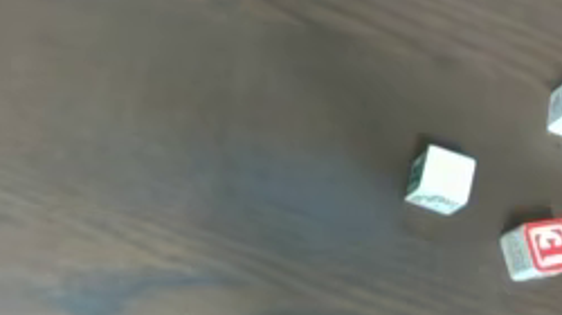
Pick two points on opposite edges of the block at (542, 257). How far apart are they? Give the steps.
Actual size ≈ 3.2 cm
Edge pixels: (531, 224), (548, 276)
Size in pixels = √((548 − 531)² + (276 − 224)²) = 55 px
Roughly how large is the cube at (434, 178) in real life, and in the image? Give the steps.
Actual size ≈ 3.6 cm
Edge pixels: (412, 171), (470, 190)
Size in pixels = √((470 − 412)² + (190 − 171)²) = 61 px
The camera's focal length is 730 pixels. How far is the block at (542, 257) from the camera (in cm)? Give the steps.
Distance from the camera = focal length × actual size ÷ size in pixels = 730 × 3.2 ÷ 55 = 42.5 cm
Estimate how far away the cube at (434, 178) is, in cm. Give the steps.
Distance from the camera = focal length × actual size ÷ size in pixels = 730 × 3.6 ÷ 61 = 43.1 cm
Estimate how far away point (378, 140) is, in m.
0.480
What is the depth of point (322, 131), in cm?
47.9
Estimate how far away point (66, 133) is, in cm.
46.4
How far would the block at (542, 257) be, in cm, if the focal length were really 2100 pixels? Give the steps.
Distance from the camera = focal length × actual size ÷ size in pixels = 2100 × 3.2 ÷ 55 = 122.2 cm
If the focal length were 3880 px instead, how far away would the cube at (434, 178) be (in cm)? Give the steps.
Distance from the camera = focal length × actual size ÷ size in pixels = 3880 × 3.6 ÷ 61 = 229.0 cm
